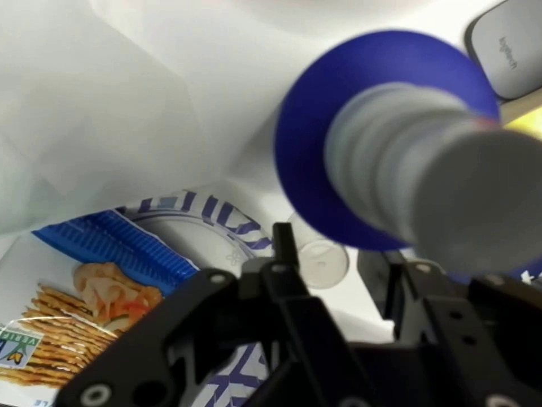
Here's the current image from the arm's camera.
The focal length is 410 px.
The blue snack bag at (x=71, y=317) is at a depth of 7.3 inches.
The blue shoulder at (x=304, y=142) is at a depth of 3.6 inches.
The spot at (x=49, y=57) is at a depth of 7.6 inches.
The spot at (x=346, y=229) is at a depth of 3.9 inches.
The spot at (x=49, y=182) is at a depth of 7.0 inches.
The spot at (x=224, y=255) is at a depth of 9.7 inches.
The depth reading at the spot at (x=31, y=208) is 7.4 inches.
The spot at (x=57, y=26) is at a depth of 7.9 inches.
